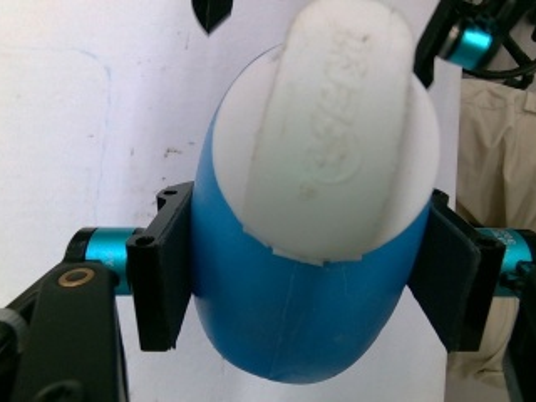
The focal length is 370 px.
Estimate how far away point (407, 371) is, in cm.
29.1
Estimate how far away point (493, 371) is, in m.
0.400
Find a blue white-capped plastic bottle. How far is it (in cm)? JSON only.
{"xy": [314, 181], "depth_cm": 6.7}
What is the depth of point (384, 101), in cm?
6.4
